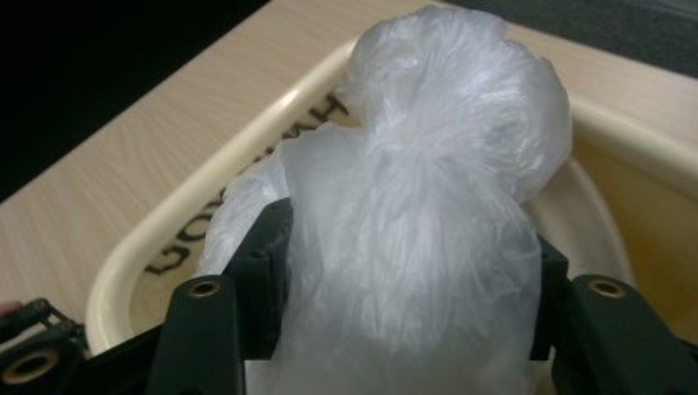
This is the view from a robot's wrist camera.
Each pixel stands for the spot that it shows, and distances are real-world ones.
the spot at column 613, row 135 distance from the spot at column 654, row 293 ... 2.3 inches
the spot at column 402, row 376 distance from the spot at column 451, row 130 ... 2.4 inches
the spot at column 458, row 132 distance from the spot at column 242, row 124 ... 12.1 inches
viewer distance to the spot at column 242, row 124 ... 14.4 inches
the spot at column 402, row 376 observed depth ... 2.9 inches
